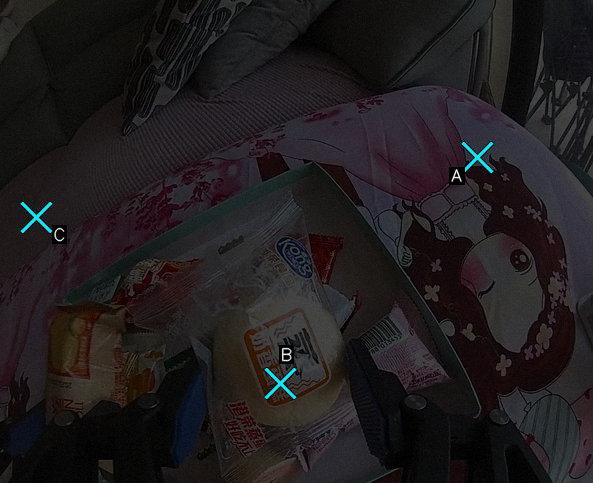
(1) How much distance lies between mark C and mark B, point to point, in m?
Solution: 0.607 m.
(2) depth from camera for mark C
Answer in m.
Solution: 0.416 m.
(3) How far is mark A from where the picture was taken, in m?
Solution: 0.255 m.
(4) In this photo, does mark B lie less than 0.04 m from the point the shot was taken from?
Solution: No.
